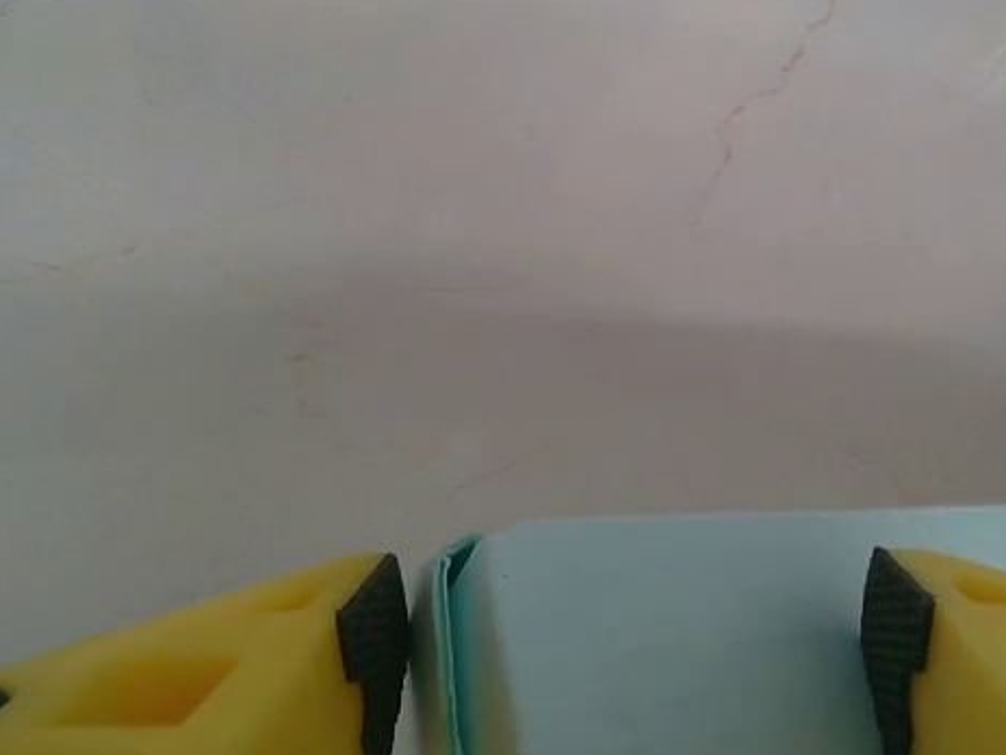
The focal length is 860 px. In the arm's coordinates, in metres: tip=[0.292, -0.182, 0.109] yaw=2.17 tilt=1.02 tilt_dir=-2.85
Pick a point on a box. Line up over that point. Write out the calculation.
Box: at (664, 649)
Where the gripper would land: (635, 596)
Gap right in the picture ≈ 0.002 m
Gap up in the picture ≈ -0.005 m
Picture right, in the arm's axes = (cos(yaw), sin(yaw)) = (cos(2.17), sin(2.17)) = (-0.564, 0.826)
Picture up, in the arm's axes = (-sin(yaw), cos(yaw)) = (-0.826, -0.564)
Move = gap right × picture right + gap up × picture up = 0.002 × (-0.564, 0.826) + (-0.005) × (-0.826, -0.564) = (0.003, 0.004) m
Goal = tip + move = (0.292, -0.182) + (0.003, 0.004) = (0.295, -0.178) m
Distance to move = √(0.003² + 0.004²) = 0.005 m
Lined up to begin with (within 0.02 m)? 0.005 < 0.02, so yes
